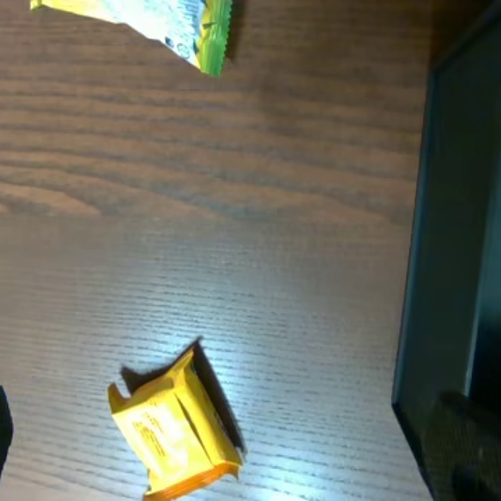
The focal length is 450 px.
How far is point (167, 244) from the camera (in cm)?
26.1
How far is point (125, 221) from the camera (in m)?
0.26
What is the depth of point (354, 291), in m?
0.25
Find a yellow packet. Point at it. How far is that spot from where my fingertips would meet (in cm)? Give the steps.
Where the fingertips would meet: at (209, 410), depth: about 9.5 cm
Yellow packet: at (164, 418), depth: about 24.5 cm
Ahead = object depth - fingertip depth = 24.5 - 9.5 = 15.0 cm
Right of the fingertips: about -2.6 cm
Down from the fingertips: about 5.7 cm
Total distance = sqrt(ahead^2 + right^2 + down^2) = sqrt(15.0^2 + (-2.6)^2 + 5.7^2) = 16.3 cm
